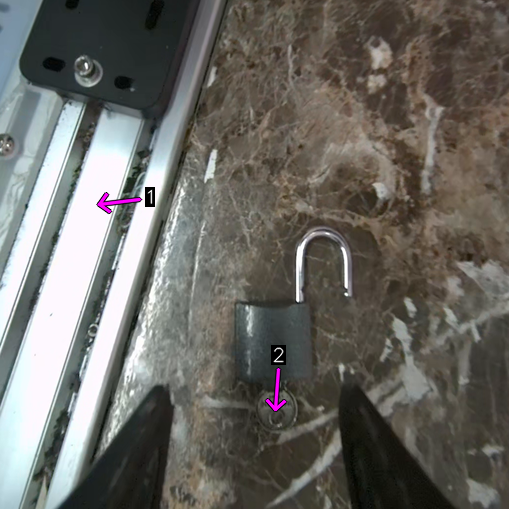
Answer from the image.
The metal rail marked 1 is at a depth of 0.153 m.
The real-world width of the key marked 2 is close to 0.017 m.
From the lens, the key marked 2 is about 0.137 m away.
